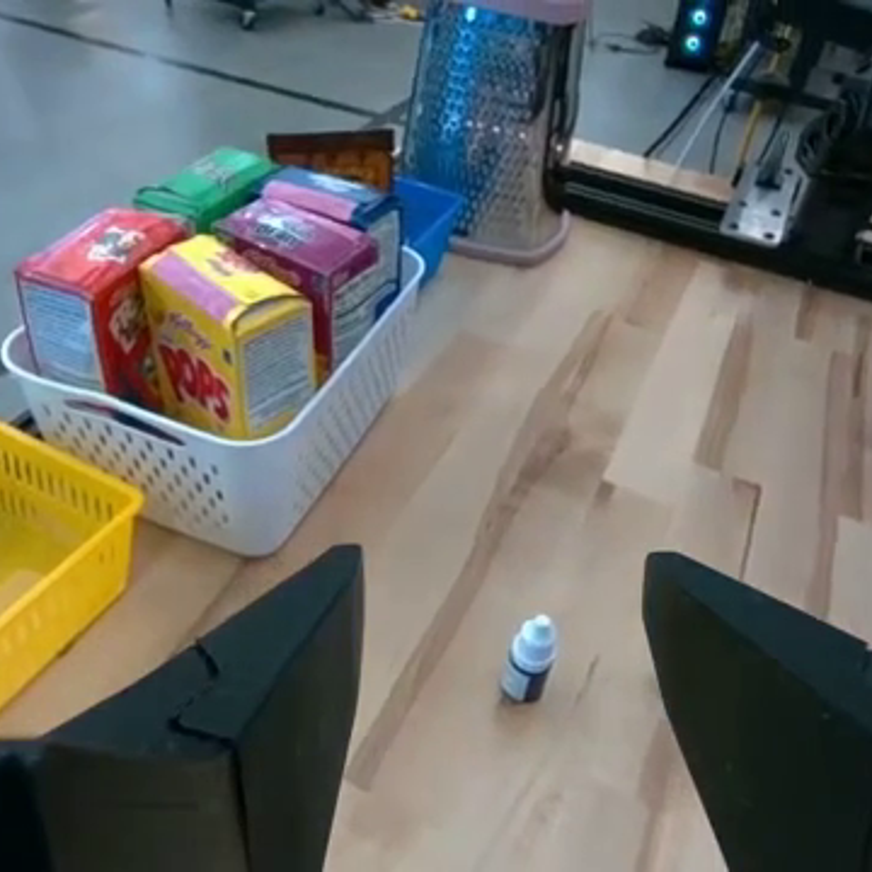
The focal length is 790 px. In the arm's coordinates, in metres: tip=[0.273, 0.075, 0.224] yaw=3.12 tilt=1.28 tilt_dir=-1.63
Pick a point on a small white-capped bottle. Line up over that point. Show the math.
Small white-capped bottle: pixel (531, 655)
Going straight down, the gripper lands: below the picture
Gap right in the picture ≈ 0.049 m
Gap up in the picture ≈ 0.129 m
Picture right, in the arm's axes = (cos(yaw), sin(yaw)) = (cos(3.12), sin(3.12)) = (-1.000, 0.022)
Picture up, in the arm's axes = (-sin(yaw), cos(yaw)) = (-0.022, -1.000)
Move = gap right * picture right + gap up * picture up = 0.049 * (-1.000, 0.022) + 0.129 * (-0.022, -1.000) = (-0.052, -0.128) m
New position = tip + move = (0.273, 0.075) + (-0.052, -0.128) = (0.221, -0.053) m
Distance to move = sqrt((-0.052)^2 + (-0.128)^2) = 0.138 m
Lined up already (within 0.02 m)? 0.138 >= 0.02, so no
